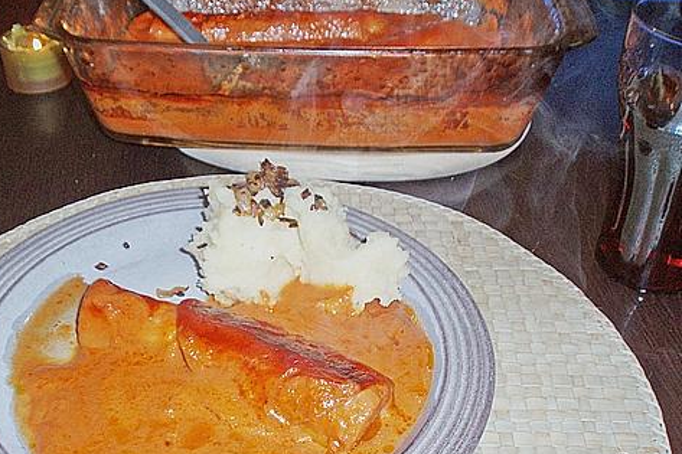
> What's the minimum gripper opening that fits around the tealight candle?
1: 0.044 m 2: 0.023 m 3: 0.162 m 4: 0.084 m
1
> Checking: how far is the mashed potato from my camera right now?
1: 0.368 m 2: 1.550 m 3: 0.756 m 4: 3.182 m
3
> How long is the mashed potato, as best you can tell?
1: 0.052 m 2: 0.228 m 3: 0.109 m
3
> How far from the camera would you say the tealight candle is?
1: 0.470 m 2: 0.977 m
2
